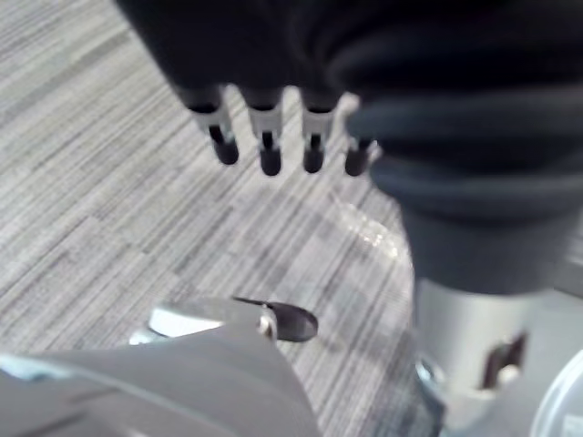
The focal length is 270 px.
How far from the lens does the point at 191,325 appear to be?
0.244 m

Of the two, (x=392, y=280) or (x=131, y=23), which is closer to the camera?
(x=131, y=23)

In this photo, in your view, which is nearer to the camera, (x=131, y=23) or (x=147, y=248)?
(x=131, y=23)

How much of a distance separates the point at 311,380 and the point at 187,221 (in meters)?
0.383

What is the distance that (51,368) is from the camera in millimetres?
89

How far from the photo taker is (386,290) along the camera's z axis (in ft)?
1.934

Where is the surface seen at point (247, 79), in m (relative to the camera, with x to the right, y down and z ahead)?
(-0.017, -0.047, 0.090)

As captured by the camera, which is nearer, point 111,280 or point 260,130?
point 260,130

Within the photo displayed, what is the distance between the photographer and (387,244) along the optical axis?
24.80 inches

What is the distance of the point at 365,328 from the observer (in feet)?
1.809

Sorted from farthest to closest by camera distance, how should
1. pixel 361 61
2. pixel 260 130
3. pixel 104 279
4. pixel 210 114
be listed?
pixel 104 279, pixel 260 130, pixel 210 114, pixel 361 61

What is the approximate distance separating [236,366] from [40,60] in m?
0.823

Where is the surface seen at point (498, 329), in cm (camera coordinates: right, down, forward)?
(5.5, 2.9, 7.5)

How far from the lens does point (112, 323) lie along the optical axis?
45.9 cm

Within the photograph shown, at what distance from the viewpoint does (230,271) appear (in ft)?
1.741

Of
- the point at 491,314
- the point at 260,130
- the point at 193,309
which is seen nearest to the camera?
the point at 491,314

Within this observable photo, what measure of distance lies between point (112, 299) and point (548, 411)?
68.4cm

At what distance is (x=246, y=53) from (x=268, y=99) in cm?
3.8

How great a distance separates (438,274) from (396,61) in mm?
46

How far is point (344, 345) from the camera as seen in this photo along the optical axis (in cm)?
53.1

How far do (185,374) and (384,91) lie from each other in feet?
0.394

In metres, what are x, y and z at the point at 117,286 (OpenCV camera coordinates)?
(-0.319, 0.109, 0.481)

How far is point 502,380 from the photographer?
0.317 feet
